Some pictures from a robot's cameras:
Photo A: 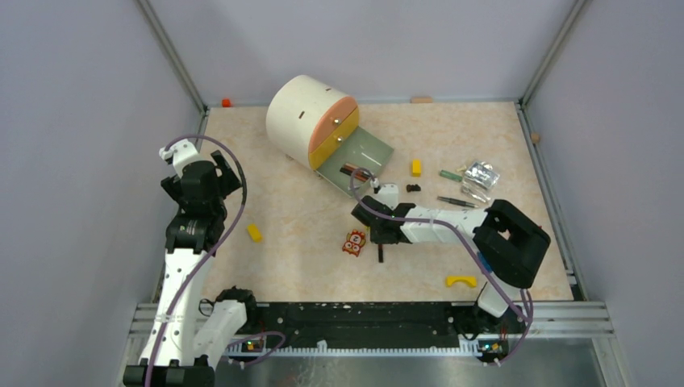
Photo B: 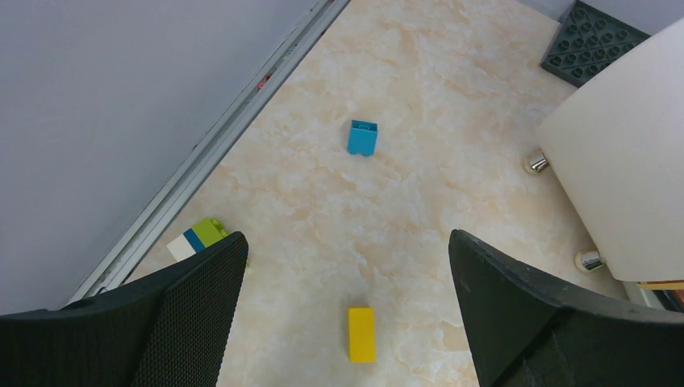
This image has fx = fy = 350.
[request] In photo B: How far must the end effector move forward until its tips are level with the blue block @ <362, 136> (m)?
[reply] 0.224 metres.
